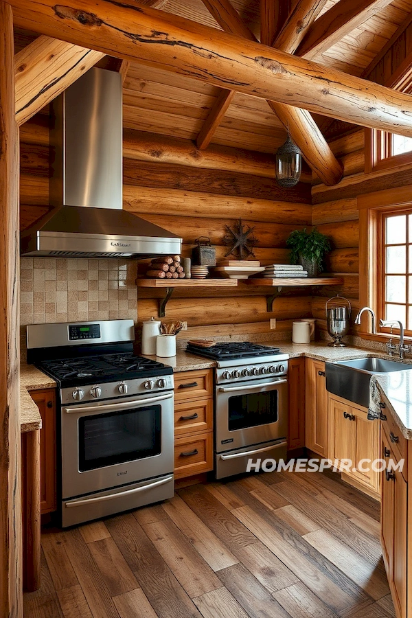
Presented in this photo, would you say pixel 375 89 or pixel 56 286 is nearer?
pixel 375 89

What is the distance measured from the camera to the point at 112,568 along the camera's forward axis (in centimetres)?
246

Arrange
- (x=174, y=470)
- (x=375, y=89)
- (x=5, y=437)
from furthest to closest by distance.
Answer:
(x=174, y=470), (x=375, y=89), (x=5, y=437)

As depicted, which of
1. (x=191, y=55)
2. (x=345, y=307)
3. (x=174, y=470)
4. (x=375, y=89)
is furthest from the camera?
(x=345, y=307)

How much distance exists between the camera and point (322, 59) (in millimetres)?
3629

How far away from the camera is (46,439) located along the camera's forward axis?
2.78 meters

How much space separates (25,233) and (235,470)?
229 centimetres

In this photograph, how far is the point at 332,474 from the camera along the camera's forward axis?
141 inches

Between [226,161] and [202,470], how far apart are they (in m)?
2.62

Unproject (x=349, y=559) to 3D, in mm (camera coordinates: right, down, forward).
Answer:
(786, 1368, 2498)

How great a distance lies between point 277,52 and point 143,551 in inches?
109

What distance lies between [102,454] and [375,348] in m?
2.37

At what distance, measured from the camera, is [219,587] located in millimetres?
2289

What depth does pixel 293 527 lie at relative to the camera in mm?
2832

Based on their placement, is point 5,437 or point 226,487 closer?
point 5,437

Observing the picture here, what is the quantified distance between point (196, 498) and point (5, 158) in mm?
2586

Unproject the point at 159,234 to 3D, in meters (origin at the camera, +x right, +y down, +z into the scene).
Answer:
(-0.32, -0.51, 3.12)

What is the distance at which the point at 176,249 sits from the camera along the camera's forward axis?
10.5ft

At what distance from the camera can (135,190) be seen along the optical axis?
369 centimetres

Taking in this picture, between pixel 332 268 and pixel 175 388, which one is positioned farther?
pixel 332 268

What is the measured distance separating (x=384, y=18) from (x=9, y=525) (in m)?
3.98

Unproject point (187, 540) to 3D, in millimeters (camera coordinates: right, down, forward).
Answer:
(-112, 1372, 2713)

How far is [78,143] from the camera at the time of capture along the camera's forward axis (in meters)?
3.06
